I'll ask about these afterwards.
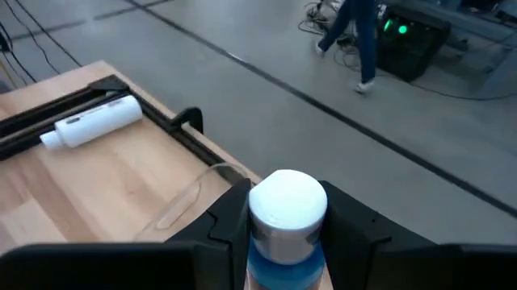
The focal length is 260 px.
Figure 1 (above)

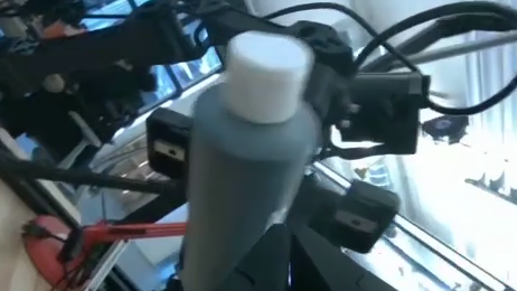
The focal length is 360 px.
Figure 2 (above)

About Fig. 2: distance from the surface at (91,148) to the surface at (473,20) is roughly 1876 millimetres
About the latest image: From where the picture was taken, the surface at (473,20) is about 848 millimetres away.
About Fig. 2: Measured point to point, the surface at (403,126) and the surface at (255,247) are 237 millimetres apart.
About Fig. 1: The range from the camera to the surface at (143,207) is 406 millimetres.
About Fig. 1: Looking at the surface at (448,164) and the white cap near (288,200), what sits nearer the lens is the white cap near (288,200).
